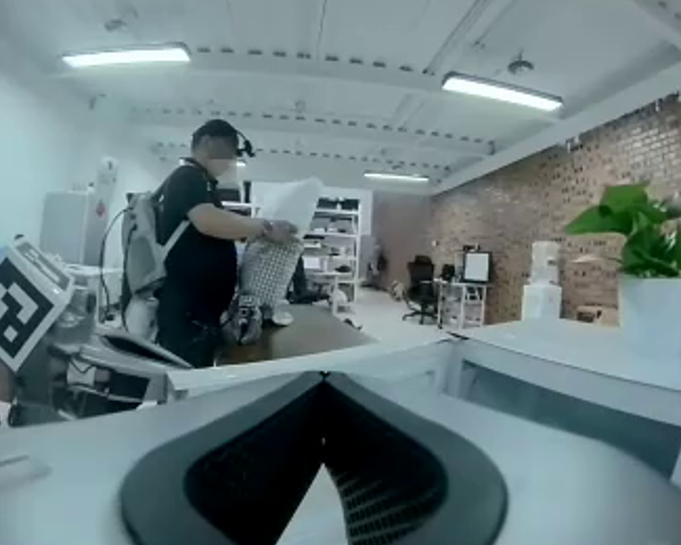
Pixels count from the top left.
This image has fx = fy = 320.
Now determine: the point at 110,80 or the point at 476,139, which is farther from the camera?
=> The point at 476,139.
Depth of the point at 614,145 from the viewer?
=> Approximately 7.9 feet.
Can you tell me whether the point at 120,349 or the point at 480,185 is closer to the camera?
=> The point at 120,349.
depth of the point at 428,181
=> Approximately 15.6 feet.
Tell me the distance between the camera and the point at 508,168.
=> Approximately 13.8 feet.
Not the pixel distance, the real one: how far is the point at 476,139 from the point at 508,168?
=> Approximately 2.1 feet.
